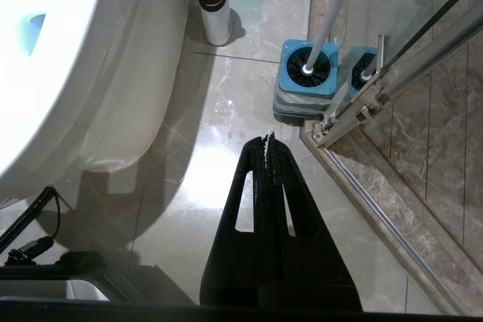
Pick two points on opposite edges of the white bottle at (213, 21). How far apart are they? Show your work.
Physical size ≈ 5.9 cm
Edge pixels: (203, 23), (230, 19)
Apparent size = √((230 - 203)² + (23 - 19)²) = 27 px
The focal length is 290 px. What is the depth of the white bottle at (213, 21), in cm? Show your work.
Depth = focal length × physical size / apparent size = 290 × 5.9 / 27 = 63.4 cm
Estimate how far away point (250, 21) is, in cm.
71.1
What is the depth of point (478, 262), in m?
0.597
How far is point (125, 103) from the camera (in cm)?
48.1
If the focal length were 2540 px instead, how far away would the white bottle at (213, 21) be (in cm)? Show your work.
Depth = focal length × physical size / apparent size = 2540 × 5.9 / 27 = 555.0 cm
